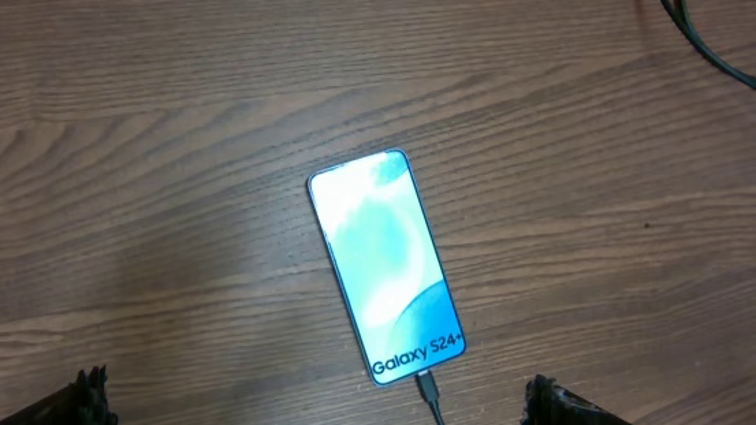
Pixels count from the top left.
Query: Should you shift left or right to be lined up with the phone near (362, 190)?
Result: right
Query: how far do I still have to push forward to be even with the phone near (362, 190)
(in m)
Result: 0.230
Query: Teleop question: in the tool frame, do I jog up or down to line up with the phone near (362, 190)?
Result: down
